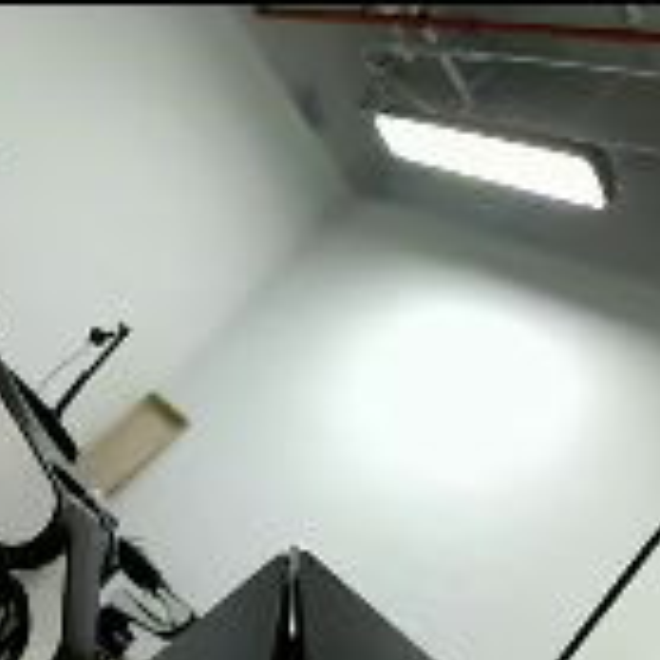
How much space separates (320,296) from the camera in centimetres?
527.7

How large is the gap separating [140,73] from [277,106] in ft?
2.557

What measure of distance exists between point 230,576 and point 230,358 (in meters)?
1.272

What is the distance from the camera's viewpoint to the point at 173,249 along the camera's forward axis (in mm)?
5107

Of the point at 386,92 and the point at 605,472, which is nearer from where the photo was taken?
the point at 605,472

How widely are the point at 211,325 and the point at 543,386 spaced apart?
5.893 ft

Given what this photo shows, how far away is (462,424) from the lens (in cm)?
428.3

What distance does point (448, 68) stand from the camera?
492.4 centimetres

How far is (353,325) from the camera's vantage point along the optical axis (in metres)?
5.007

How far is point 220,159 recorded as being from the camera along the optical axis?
515.9 cm

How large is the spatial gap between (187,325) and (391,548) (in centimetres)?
174.6

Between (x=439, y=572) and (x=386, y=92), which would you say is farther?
(x=386, y=92)

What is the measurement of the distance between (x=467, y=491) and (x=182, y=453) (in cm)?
142.9

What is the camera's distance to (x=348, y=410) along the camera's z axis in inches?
182.38

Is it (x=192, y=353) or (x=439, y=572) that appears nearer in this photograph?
(x=439, y=572)

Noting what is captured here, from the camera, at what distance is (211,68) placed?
16.337 ft

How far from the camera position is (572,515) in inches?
148.11

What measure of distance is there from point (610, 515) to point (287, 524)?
125.4cm

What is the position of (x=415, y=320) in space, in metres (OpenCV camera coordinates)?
(0.360, -0.039, 4.850)

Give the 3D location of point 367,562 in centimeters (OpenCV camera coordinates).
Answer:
(13.6, 82.7, 401.3)

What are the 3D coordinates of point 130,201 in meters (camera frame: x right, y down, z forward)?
(-0.847, -0.544, 4.875)
